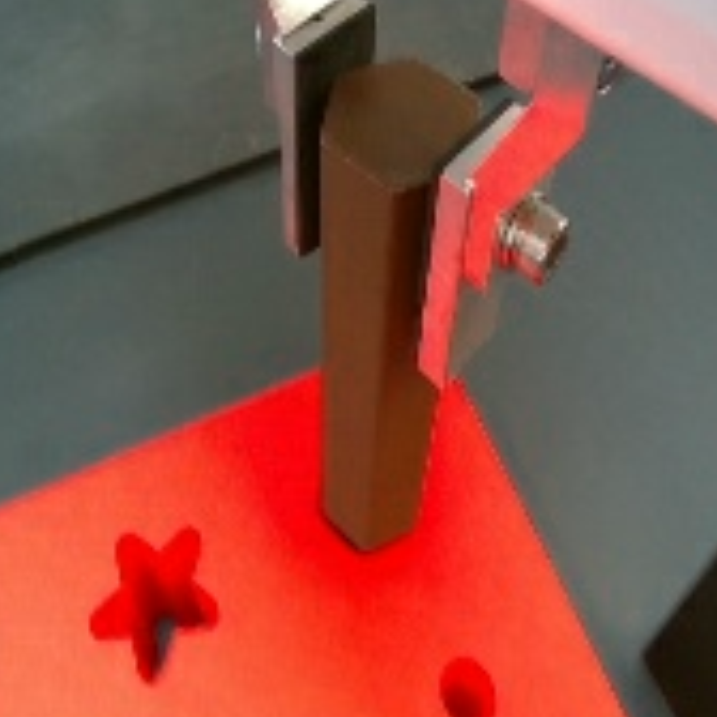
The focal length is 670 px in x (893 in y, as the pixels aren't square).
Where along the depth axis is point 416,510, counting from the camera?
Maybe 0.199 m.
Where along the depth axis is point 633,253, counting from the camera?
Maybe 0.338 m.
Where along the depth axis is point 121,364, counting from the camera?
Maybe 0.300 m.
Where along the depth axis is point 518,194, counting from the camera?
Maybe 0.110 m.
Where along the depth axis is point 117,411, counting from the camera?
Maybe 0.288 m.
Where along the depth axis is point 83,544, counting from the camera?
Maybe 0.204 m.
